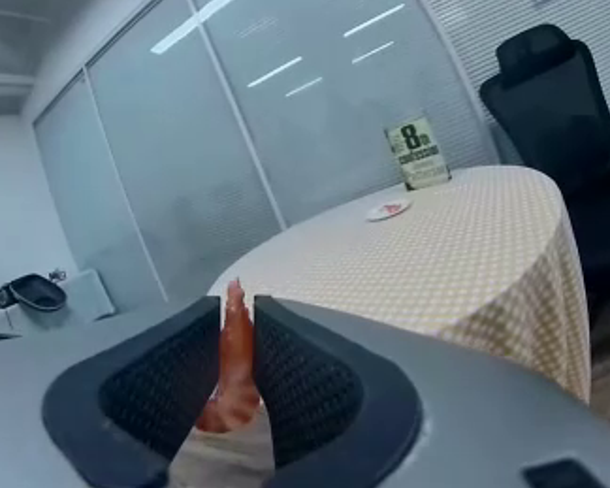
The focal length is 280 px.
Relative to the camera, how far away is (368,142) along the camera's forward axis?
1.31m

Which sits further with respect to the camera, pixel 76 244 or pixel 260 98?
pixel 76 244

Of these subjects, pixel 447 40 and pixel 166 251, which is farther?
pixel 166 251

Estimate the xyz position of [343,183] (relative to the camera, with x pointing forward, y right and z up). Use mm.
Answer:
(1411, 196, 289)

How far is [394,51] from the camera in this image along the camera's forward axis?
44.21 inches

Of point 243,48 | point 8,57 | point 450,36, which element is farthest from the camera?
point 8,57

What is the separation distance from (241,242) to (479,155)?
1.30 meters

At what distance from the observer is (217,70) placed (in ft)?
4.26

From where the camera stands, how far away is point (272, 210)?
5.055 ft

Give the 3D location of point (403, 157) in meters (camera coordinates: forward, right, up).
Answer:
(1.028, 0.374, 0.301)

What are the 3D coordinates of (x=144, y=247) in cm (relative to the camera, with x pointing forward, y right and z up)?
(187.9, -114.3, -7.7)

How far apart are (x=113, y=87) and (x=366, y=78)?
1678 mm

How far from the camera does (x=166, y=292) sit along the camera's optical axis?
6.469 feet

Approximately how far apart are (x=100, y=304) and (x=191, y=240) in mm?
1246

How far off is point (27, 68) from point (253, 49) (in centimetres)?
252.7

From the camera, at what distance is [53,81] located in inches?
61.19

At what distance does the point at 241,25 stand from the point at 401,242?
1.35 m

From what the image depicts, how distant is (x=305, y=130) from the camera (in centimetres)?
134.7

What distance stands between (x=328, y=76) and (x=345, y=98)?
0.14 metres

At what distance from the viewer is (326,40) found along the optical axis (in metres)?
1.15

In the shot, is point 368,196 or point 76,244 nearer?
point 368,196

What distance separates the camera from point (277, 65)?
4.069ft

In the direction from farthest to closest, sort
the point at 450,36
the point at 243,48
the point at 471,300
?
the point at 243,48 → the point at 450,36 → the point at 471,300
